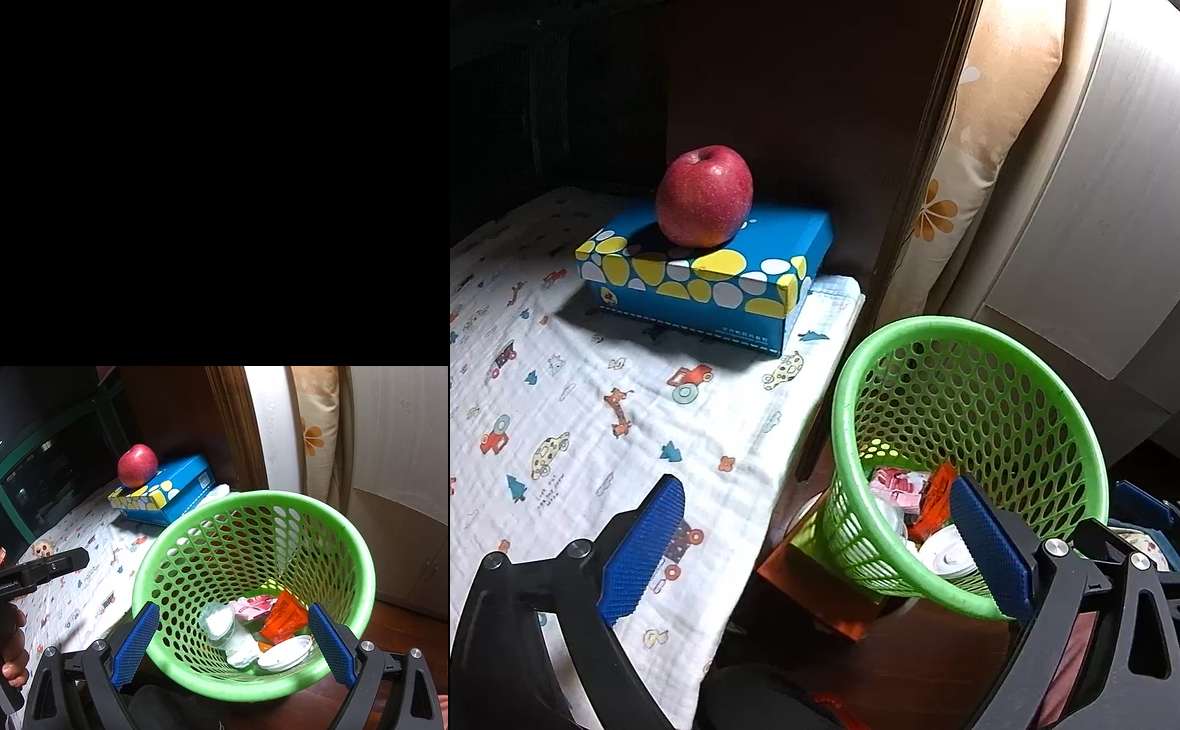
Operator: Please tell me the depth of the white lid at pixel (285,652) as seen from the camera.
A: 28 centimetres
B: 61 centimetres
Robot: A
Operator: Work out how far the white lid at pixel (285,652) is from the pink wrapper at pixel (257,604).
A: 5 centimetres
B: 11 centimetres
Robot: B
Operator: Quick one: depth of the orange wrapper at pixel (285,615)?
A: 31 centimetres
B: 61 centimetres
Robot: A
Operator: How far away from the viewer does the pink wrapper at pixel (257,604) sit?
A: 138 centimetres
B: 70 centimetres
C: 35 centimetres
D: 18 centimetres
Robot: C
